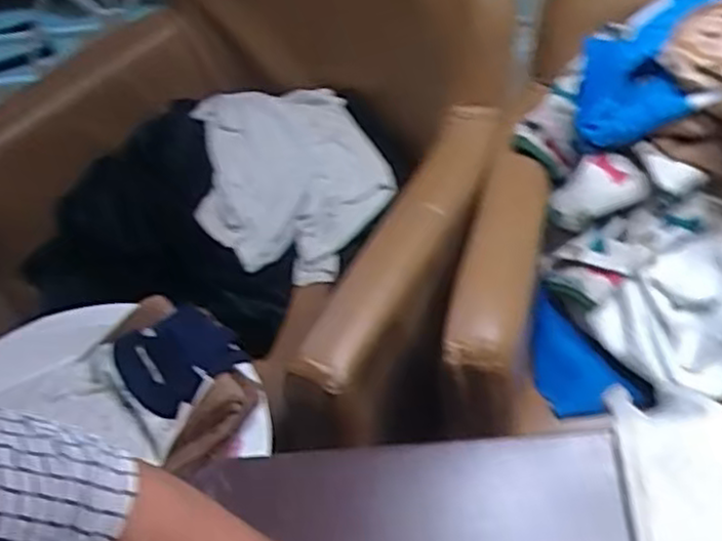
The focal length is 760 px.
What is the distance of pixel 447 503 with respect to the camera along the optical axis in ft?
1.793

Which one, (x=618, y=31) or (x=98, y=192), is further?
(x=98, y=192)

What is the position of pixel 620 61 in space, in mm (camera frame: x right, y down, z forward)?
(297, -238, 872)

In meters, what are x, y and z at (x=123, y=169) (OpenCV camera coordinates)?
(-0.355, -0.151, 1.141)

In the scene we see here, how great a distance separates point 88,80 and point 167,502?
1.218 metres

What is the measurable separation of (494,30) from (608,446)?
65.1 centimetres

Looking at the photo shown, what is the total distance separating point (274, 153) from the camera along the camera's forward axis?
1.079 metres

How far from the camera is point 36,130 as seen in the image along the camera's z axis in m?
1.163

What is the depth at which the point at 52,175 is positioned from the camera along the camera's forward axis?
116.2 centimetres

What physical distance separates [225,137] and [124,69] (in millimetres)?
444

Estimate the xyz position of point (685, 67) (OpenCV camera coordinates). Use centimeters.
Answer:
(34.7, -21.7, 81.5)

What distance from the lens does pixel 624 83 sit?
87.9 centimetres

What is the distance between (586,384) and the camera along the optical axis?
959 mm

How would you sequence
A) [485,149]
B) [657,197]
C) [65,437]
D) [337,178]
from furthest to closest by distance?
[337,178] > [485,149] > [657,197] > [65,437]

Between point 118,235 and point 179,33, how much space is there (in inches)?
14.74

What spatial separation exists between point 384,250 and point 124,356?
1.063 feet

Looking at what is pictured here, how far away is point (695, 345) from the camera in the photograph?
0.870 meters

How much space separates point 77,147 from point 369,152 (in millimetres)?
448

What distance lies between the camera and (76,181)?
116.1cm

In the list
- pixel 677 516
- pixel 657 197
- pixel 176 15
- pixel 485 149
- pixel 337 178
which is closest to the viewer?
pixel 677 516

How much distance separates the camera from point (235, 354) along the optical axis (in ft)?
2.710

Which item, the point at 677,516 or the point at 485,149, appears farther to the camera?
the point at 485,149

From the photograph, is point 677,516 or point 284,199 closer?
point 677,516
